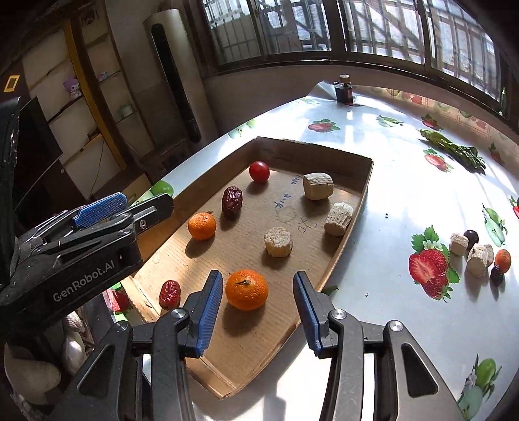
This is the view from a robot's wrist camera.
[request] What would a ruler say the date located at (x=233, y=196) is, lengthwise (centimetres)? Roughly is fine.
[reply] Around 4 centimetres.
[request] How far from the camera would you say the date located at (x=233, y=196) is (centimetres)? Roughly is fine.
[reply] Around 24 centimetres.
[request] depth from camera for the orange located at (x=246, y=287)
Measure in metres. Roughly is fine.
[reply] Around 0.15 metres.
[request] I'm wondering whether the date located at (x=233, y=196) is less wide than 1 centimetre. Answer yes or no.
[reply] No.
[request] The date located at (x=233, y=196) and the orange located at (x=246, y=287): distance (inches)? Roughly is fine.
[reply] Around 5 inches.
